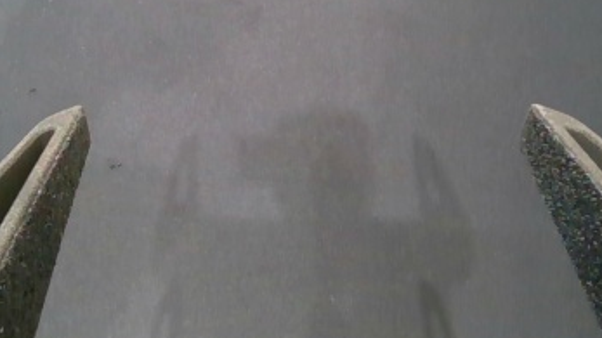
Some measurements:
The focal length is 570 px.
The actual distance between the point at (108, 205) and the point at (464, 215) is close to 0.150 meters.
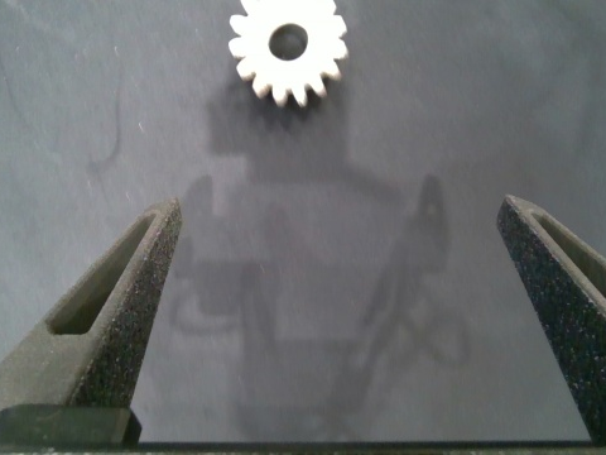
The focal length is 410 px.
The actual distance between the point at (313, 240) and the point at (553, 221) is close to 0.107 meters.
